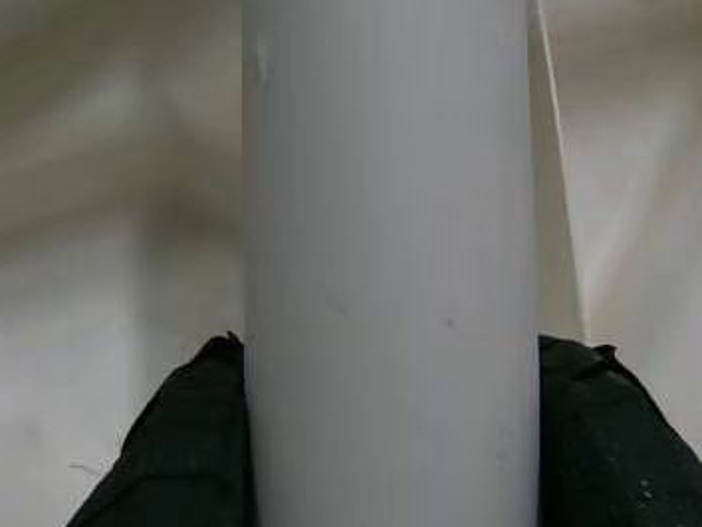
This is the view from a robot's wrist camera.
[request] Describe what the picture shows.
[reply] A smooth, pale grey column-like object fills the middle of the view between two dark gripper fingers, with a blurry whitish and beige background behind it.
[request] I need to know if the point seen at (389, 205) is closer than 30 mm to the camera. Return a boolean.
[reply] false
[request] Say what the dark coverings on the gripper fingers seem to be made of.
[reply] They seem to be made of dark fabric or tape.
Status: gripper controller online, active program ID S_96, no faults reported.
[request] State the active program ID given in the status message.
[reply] S_96
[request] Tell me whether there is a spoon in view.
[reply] No, there is no spoon in view.
